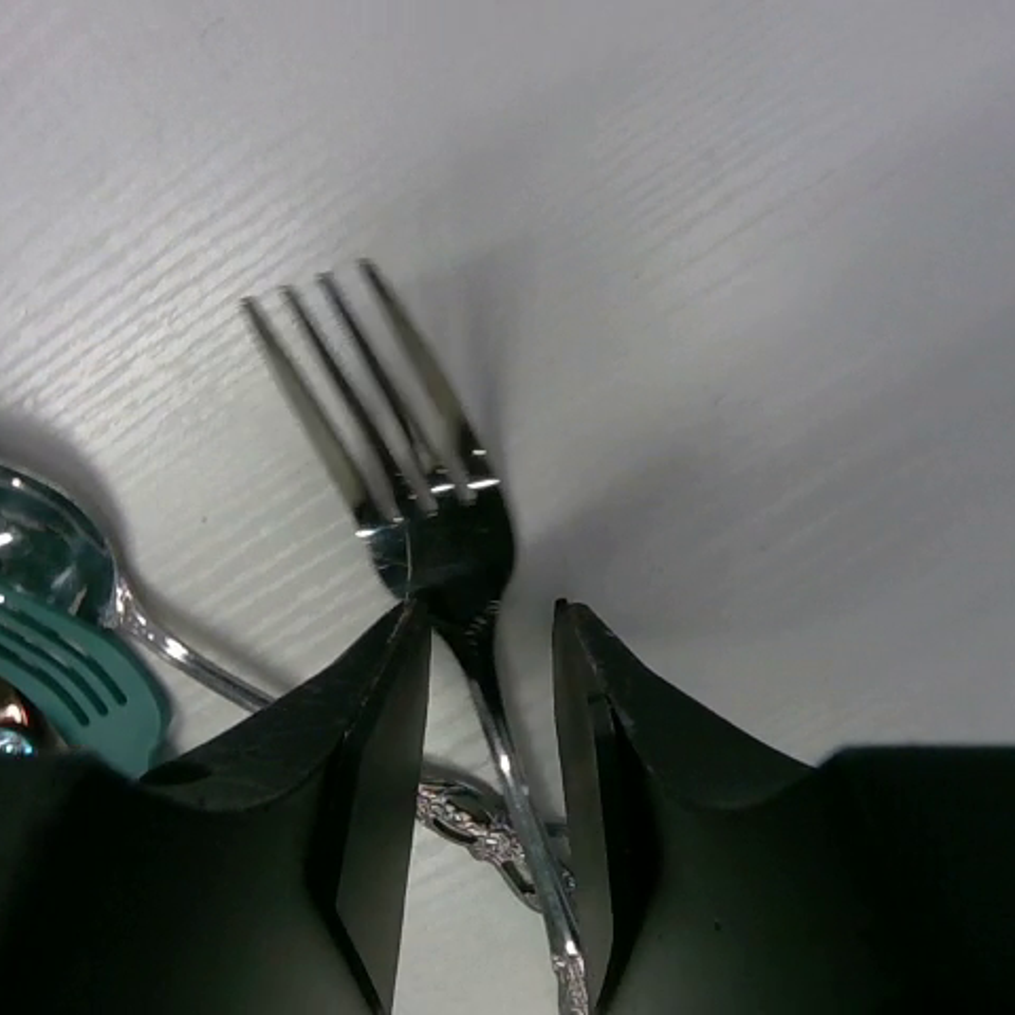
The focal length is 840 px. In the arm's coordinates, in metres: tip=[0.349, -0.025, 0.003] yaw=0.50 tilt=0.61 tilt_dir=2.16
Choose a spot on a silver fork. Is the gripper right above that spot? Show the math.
Silver fork: at (421, 455)
Where the gripper would land: (487, 621)
Offset right in the picture ≈ -0.011 m
Offset up in the picture ≈ 0.031 m
Picture right, in the arm's axes = (cos(yaw), sin(yaw)) = (cos(0.50), sin(0.50)) = (0.878, 0.479)
Picture up, in the arm's axes = (-sin(yaw), cos(yaw)) = (-0.479, 0.878)
Move = offset right × picture right + offset up × picture up = -0.011 × (0.878, 0.479) + 0.031 × (-0.479, 0.878) = (-0.025, 0.022) m
Goal = tip + move = (0.349, -0.025) + (-0.025, 0.022) = (0.324, -0.003) m
Length of the move = √((-0.025)² + 0.022²) = 0.033 m
Lined up (within 0.02 m)? 0.033 ≥ 0.02, so no
